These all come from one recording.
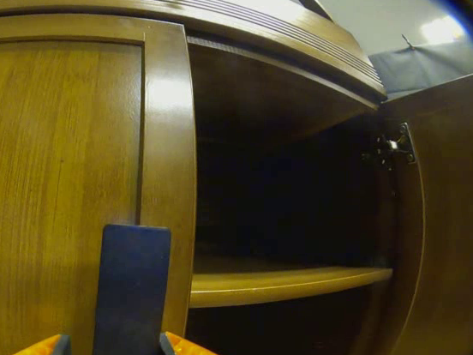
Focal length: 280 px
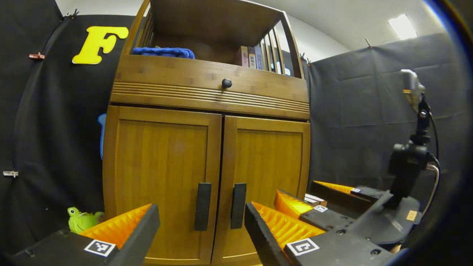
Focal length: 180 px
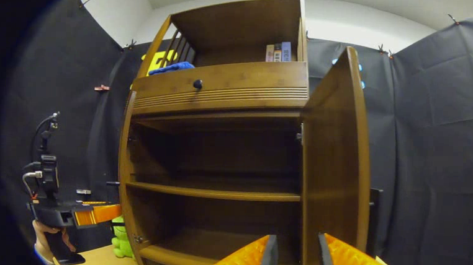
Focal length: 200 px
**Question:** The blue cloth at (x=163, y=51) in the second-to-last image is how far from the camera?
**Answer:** Close to 16.7 inches.

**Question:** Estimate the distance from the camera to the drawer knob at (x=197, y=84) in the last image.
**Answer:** Roughly 20.5 inches from the viewpoint.

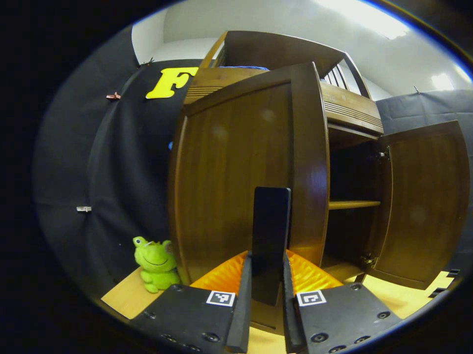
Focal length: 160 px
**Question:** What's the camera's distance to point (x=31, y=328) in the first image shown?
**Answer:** 3.7 inches from the camera.

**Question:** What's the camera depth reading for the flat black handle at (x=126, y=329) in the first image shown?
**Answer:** About 3.5 inches from the camera.

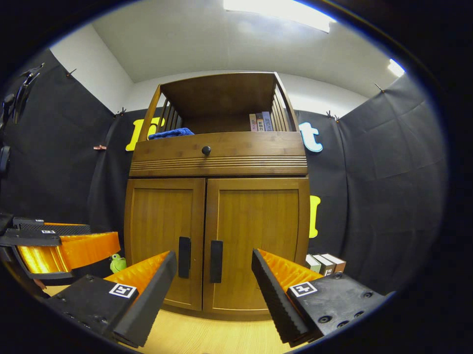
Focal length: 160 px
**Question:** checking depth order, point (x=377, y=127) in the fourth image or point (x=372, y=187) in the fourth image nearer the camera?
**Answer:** Point (x=377, y=127) in the fourth image is in front.

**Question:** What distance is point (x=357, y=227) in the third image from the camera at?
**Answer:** The depth is 5.4 inches.

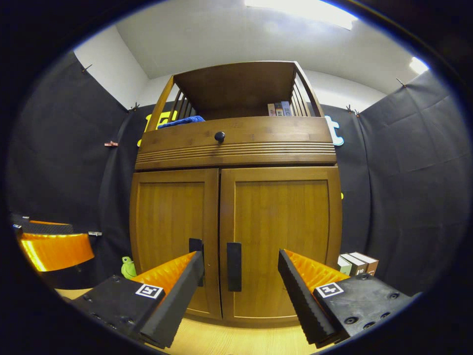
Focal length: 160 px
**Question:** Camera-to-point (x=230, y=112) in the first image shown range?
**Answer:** Somewhere near 13.8 inches.

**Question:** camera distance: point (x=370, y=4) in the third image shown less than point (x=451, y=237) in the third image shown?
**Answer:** Nope

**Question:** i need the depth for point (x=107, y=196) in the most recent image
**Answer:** Roughly 29.4 inches from the viewpoint.

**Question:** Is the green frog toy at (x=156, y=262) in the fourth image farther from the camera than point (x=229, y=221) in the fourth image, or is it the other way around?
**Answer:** I'd go with the green frog toy at (x=156, y=262) in the fourth image.

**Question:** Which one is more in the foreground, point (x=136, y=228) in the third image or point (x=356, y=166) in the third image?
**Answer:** Closer: point (x=356, y=166) in the third image

